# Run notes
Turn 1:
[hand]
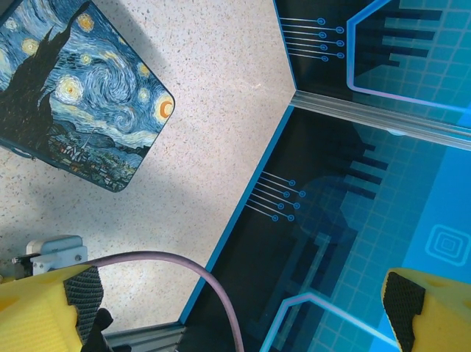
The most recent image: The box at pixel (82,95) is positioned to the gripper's left.
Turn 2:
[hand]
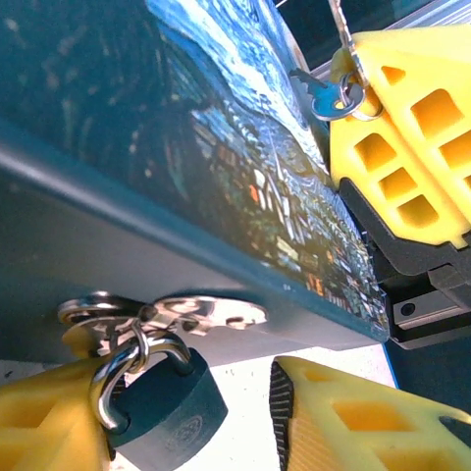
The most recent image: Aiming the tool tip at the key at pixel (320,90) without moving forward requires 0.037 metres to the right and 0.060 metres up.
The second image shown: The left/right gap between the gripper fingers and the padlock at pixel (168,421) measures 0.005 metres to the left.
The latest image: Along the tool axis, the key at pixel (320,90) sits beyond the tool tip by 0.054 metres.
